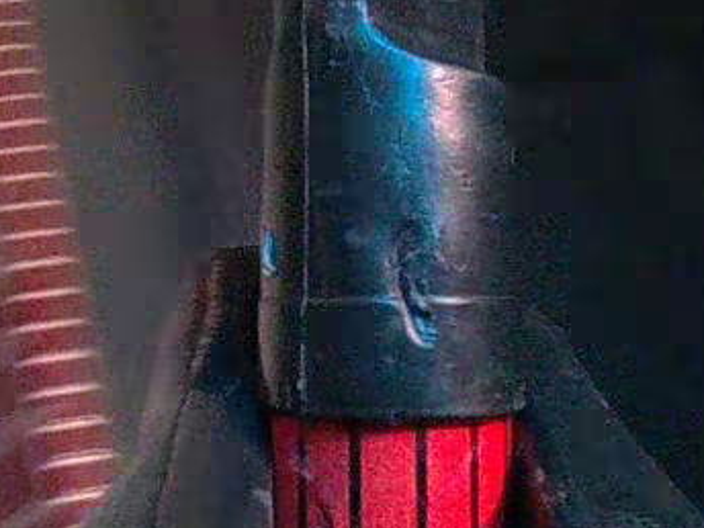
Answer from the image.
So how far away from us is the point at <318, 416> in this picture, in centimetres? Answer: Around 6.4 cm.
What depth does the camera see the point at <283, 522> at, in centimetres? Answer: Its depth is about 6.6 cm.
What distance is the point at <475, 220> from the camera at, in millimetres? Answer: Somewhere near 65 mm.
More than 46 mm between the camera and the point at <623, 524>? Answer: yes
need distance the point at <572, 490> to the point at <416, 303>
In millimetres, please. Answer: About 18 mm, straight-line.
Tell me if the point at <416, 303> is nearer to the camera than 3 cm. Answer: no
